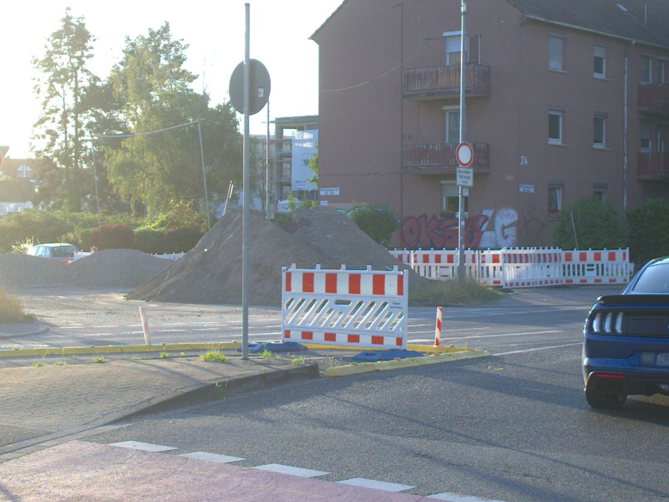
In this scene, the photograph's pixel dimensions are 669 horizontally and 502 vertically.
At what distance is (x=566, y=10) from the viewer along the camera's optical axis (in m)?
56.3

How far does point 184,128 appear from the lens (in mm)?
79086

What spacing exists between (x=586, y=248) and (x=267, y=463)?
42.3 m

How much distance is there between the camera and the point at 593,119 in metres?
57.3

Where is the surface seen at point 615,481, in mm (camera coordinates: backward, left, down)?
(-9485, -1792, 1460)

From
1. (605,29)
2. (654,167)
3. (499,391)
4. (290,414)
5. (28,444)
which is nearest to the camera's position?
(28,444)

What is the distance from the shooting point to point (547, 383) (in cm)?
1549

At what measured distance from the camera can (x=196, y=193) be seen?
76847 millimetres

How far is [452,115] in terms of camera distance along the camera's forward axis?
55.9m

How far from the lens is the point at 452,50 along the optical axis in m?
55.8

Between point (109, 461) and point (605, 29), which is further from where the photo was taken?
point (605, 29)

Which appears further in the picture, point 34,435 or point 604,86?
point 604,86

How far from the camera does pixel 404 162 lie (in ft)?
189

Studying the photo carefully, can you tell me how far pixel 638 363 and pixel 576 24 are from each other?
45255 millimetres

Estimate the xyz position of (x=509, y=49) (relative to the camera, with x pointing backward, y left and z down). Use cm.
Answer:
(-5435, -641, -731)

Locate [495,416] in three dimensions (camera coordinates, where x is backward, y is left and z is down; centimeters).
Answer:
(-1259, -136, 139)

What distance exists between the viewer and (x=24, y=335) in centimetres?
2251

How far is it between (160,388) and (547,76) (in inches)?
1692

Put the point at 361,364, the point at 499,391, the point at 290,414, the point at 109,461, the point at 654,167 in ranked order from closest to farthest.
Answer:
the point at 109,461, the point at 290,414, the point at 499,391, the point at 361,364, the point at 654,167

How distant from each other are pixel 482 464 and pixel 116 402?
3.89 m

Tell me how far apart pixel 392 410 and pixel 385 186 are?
148ft

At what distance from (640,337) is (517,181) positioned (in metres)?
43.1

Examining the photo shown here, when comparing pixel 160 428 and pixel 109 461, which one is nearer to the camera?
pixel 109 461
